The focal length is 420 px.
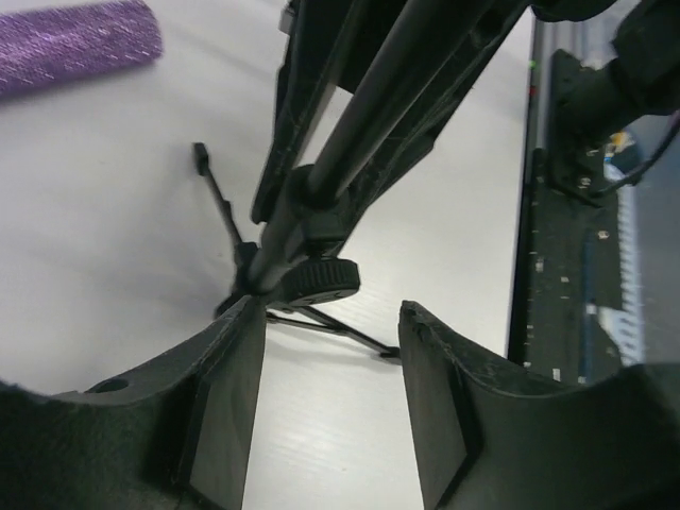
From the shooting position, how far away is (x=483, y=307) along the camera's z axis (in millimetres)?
325

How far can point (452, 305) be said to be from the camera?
12.40 inches

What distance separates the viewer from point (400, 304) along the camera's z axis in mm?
298

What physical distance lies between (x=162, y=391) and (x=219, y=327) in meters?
0.043

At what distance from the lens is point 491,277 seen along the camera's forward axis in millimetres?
339

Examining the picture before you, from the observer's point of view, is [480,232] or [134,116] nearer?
[134,116]

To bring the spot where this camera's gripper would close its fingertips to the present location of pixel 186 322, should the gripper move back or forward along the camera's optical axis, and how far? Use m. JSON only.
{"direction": "forward", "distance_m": 0.092}

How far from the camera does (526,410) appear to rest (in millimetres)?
51

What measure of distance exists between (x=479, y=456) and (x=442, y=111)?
0.122 meters

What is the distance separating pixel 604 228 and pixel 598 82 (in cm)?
14.1

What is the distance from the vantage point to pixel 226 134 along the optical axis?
0.957 feet

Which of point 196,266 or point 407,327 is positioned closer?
point 407,327

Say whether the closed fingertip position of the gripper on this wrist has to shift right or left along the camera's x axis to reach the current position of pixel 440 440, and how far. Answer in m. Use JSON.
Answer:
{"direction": "right", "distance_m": 0.025}

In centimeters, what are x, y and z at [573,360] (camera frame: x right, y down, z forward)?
(19.0, 8.5, 33.9)

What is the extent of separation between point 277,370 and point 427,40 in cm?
22.0

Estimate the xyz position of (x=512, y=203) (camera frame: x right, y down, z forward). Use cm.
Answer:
(15.6, -4.9, 37.7)

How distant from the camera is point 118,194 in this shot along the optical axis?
0.250 m

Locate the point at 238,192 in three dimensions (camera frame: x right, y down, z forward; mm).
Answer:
(-69, -43, 280)

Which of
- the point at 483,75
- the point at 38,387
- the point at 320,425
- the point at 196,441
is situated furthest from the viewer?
the point at 483,75

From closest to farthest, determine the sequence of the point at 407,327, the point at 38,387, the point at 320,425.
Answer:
the point at 407,327
the point at 38,387
the point at 320,425

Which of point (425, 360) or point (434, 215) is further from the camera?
point (434, 215)

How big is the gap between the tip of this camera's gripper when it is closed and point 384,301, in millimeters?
149

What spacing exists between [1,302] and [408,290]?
0.794 feet

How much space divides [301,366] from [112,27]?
0.238 m

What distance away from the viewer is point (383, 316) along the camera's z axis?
29.0 centimetres

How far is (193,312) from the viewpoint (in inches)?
9.64

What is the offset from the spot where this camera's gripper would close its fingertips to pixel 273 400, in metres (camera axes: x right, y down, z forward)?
(-0.036, 0.066, 0.096)
